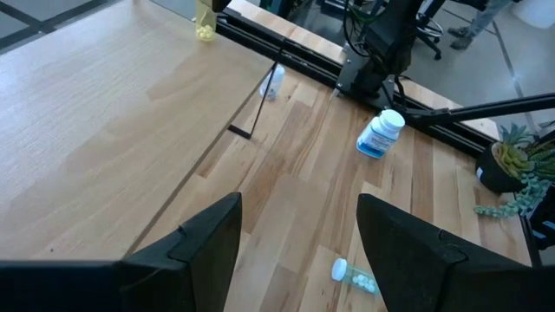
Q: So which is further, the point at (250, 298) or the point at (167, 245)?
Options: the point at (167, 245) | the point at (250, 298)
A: the point at (250, 298)
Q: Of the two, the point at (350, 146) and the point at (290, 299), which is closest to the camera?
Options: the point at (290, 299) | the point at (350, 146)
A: the point at (290, 299)
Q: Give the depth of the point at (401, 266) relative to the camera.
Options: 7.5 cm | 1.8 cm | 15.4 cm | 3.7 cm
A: 7.5 cm
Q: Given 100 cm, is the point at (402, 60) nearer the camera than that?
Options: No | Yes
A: Yes
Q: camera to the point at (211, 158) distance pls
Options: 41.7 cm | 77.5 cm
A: 41.7 cm
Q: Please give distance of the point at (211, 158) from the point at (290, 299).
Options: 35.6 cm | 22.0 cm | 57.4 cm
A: 22.0 cm
